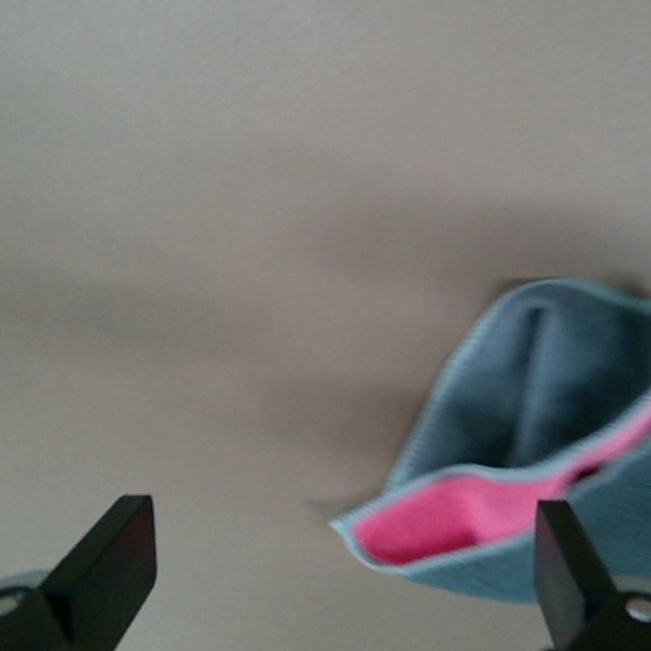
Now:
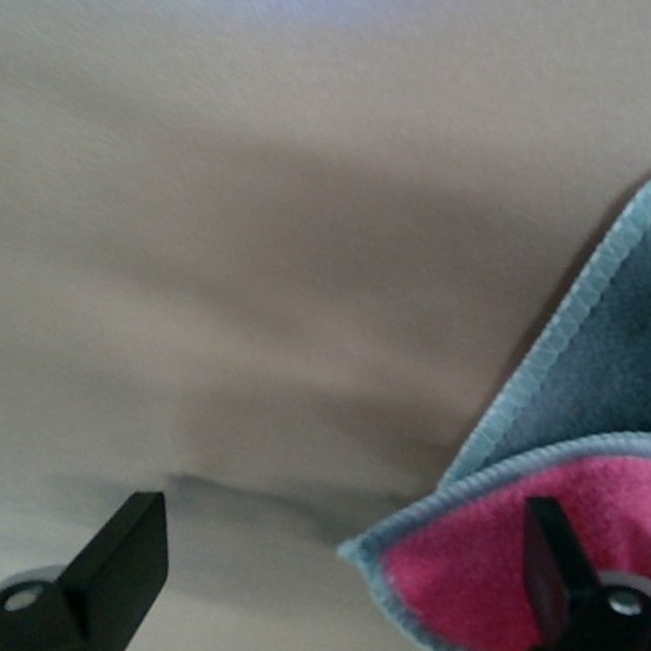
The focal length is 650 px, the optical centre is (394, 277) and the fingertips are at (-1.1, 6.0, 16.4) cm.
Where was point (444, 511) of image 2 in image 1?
[386, 504]
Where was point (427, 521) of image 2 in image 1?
[378, 509]
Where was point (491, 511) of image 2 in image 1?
[407, 503]
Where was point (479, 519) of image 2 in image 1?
[401, 507]
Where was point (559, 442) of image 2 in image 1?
[434, 470]
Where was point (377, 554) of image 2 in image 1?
[351, 527]
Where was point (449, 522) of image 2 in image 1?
[387, 509]
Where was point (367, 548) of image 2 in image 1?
[348, 528]
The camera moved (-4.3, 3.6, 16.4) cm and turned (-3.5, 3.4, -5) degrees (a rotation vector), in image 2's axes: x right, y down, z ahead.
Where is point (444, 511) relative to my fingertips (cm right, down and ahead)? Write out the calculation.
Match in image 1: (386, 504)
Lens distortion: small
Without the rotation = (386, 504) rotated by (3.5, -3.4, 5) degrees = (330, 458)
Parallax in x = 330 - 444 = -114 px
Pixels from centre = 330 - 394 = -64 px
Depth = (focal length * move right - pixels from centre * move ahead) / parallax = (650 * (-4.3) - (-64) * 16.4) / (-114) = (-2795 - (-1049.6)) / (-114) = -1745.4 / (-114) = 15.3 cm
Right of the camera = (x - centre x) * depth / focal length = (444 - 394) * 15.3 / 650 = 1.2 cm
Down from the camera = (y - centre y) * depth / focal length = (511 - 277) * 15.3 / 650 = 5.5 cm
From the fingertips = (right, down, depth) - fingertips = (1.2, 5.5, 15.3) - (-1.1, 6.0, 16.4) = (2.3, -0.5, -1.1) cm
Between the fingers? maybe
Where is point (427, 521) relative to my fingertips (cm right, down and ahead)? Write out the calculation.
Match in image 1: (378, 509)
Lens distortion: small
Without the rotation = (378, 509) rotated by (3.5, -3.4, 5) degrees = (322, 462)
Parallax in x = 322 - 427 = -105 px
Pixels from centre = 322 - 394 = -72 px
Depth = (focal length * move right - pixels from centre * move ahead) / parallax = (650 * (-4.3) - (-72) * 16.4) / (-105) = (-2795 - (-1180.8)) / (-105) = -1614.2 / (-105) = 15.4 cm
Right of the camera = (x - centre x) * depth / focal length = (427 - 394) * 15.4 / 650 = 0.8 cm
Down from the camera = (y - centre y) * depth / focal length = (521 - 277) * 15.4 / 650 = 5.8 cm
From the fingertips = (right, down, depth) - fingertips = (0.8, 5.8, 15.4) - (-1.1, 6.0, 16.4) = (1.9, -0.2, -1.0) cm
Between the fingers? yes
